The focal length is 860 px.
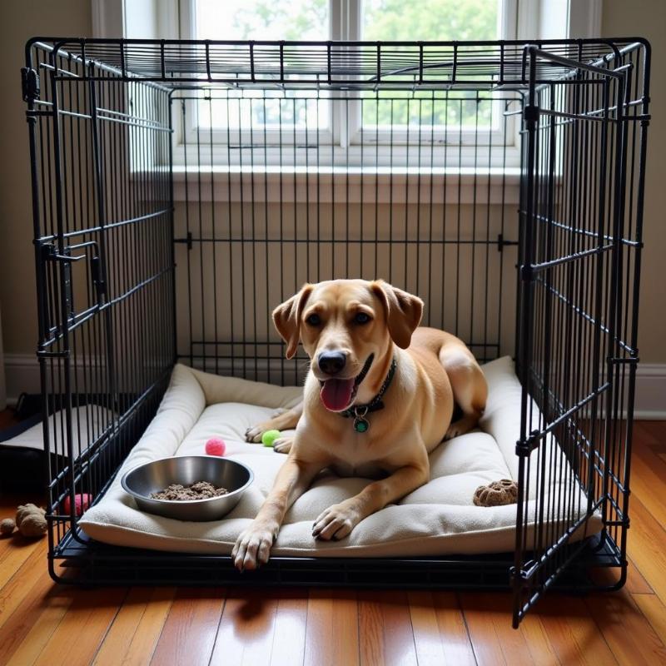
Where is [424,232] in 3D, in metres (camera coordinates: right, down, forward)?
(0.42, -0.46, 3.89)

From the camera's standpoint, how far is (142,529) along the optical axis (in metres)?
2.30

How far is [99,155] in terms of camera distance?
265 cm

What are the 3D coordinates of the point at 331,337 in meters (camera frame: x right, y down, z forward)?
(0.00, 0.01, 2.42)

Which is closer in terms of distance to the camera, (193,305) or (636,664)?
(636,664)

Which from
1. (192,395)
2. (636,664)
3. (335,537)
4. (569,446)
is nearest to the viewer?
(636,664)

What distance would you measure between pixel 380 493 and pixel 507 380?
3.94 feet

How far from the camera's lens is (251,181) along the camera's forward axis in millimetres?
3781

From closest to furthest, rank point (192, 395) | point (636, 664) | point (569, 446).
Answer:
point (636, 664) → point (569, 446) → point (192, 395)

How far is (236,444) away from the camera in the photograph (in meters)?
3.15

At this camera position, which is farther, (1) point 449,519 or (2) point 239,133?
(2) point 239,133

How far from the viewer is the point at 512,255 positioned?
3.86 meters

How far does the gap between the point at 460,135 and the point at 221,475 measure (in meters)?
1.99

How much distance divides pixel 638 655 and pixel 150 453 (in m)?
1.59

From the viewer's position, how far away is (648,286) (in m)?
3.78

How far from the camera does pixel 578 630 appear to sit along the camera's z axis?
2.08 m

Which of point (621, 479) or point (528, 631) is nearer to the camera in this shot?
point (528, 631)

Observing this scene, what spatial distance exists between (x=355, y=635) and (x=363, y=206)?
7.25 ft

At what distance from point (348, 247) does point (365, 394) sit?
1.42 metres

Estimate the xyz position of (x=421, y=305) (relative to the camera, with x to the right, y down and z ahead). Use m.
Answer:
(0.27, -0.08, 2.61)

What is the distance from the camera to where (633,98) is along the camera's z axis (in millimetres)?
3480

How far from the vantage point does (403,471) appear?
2627 millimetres

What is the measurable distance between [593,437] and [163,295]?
206 cm
